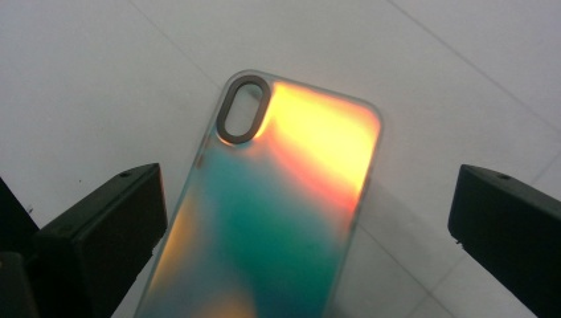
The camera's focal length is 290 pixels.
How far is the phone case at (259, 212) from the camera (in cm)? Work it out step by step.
True size ≈ 7.9 cm
Edges: (184, 186), (349, 244)
Size in the image = √((349 − 184)² + (244 − 186)²) = 175 px
Distance = focal length × true size ÷ size in the image = 290 × 7.9 ÷ 175 = 13.1 cm
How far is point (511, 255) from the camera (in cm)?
7.0
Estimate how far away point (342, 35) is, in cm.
14.2
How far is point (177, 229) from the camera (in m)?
0.131
